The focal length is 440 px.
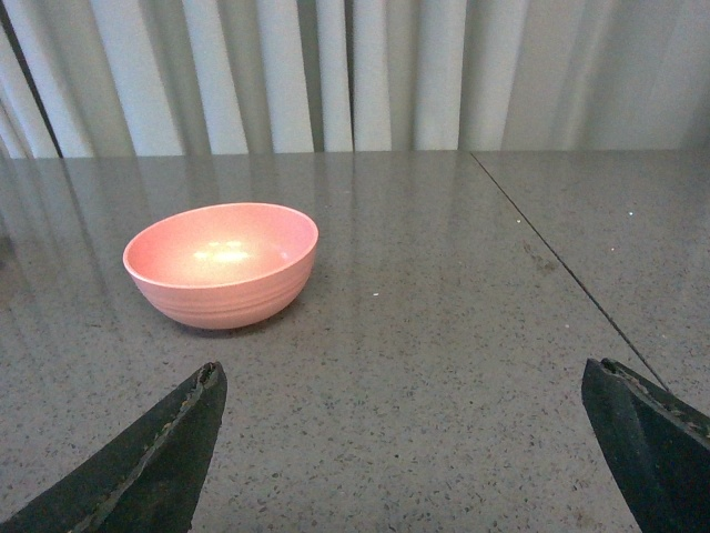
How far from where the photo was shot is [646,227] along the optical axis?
1.523 feet

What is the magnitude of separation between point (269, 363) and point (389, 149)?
0.537m

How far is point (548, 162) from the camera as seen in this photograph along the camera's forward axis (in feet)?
2.156

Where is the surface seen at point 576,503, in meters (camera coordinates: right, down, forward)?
(0.103, 0.108, 0.203)

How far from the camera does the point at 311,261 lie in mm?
308

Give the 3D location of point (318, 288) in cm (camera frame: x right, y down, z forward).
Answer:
(-3.0, 1.4, 36.8)

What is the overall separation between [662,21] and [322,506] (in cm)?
80.0

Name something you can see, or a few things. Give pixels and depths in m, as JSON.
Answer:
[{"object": "bowl", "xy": [222, 263], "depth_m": 0.379}, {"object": "tabletop", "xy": [566, 267], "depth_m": 0.394}]

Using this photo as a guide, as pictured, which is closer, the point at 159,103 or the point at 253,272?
the point at 253,272

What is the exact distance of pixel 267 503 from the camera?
20.5 centimetres

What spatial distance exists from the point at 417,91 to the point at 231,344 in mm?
558

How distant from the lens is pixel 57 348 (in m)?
0.303

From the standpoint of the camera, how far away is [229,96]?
68.7 cm

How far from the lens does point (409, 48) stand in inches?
26.64

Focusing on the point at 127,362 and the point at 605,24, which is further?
the point at 605,24

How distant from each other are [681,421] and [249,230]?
34.6 centimetres

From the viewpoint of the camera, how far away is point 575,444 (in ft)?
0.756

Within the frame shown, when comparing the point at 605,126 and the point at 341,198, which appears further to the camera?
the point at 605,126
